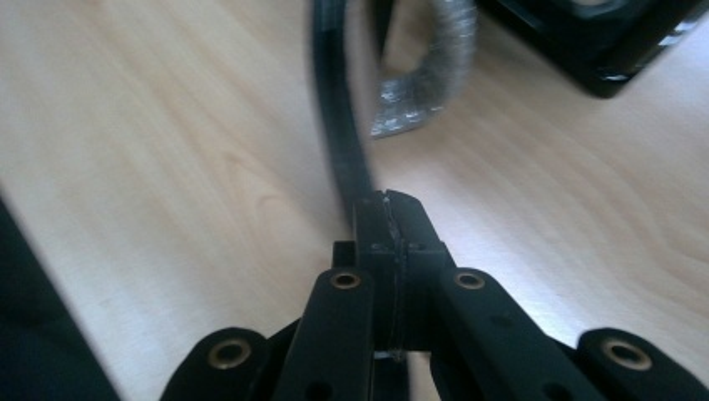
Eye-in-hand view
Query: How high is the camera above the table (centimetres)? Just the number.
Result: 16.8
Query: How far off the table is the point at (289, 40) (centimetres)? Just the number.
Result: 0.0
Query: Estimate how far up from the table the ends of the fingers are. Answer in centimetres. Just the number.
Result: 5.8
